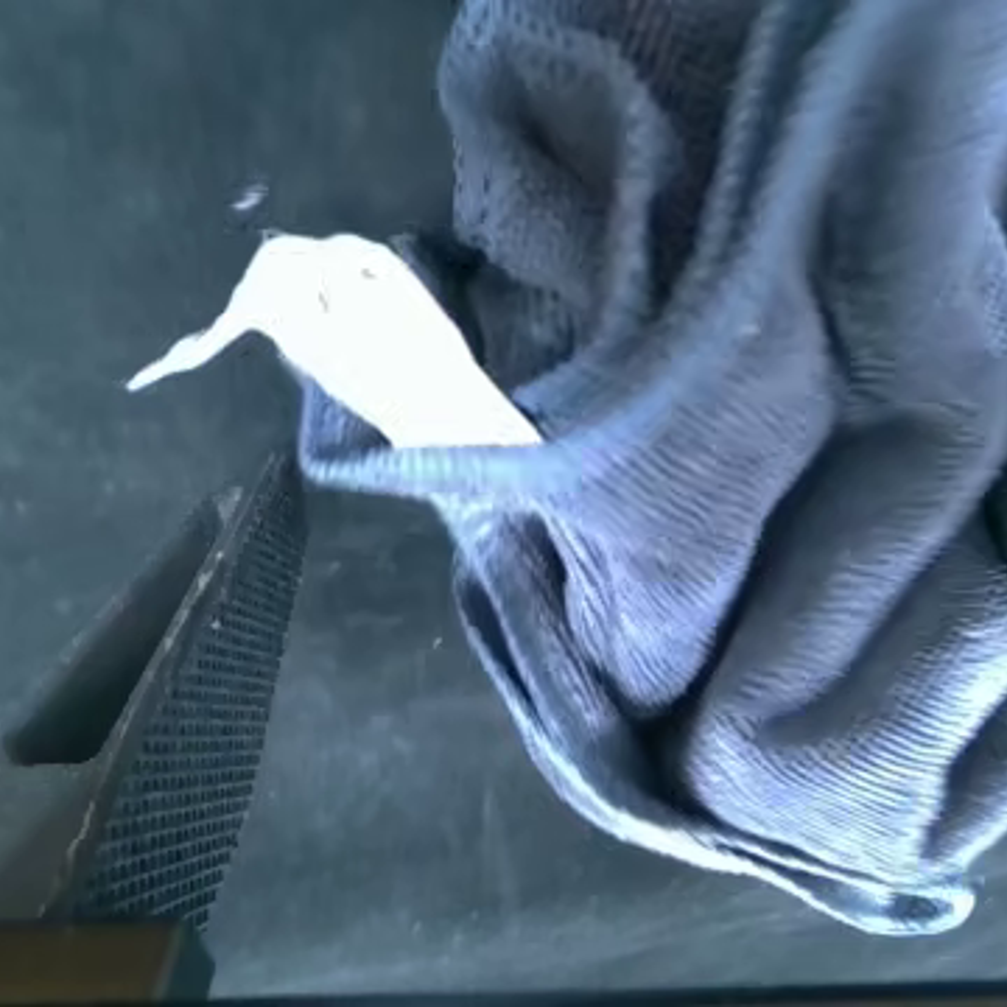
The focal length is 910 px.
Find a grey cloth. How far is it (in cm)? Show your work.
Location: (801, 451)
Endpoints: (302, 451), (996, 467)
Span in pixels = √((996 - 302)² + (467 - 451)²) = 694 px
True span ≈ 7.6 cm
Distance from the camera = focal length × true span / span in pixels = 910 × 7.6 / 694 = 10.0 cm
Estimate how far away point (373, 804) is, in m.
0.18
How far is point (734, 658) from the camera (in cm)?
11.1
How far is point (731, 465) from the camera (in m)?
0.10
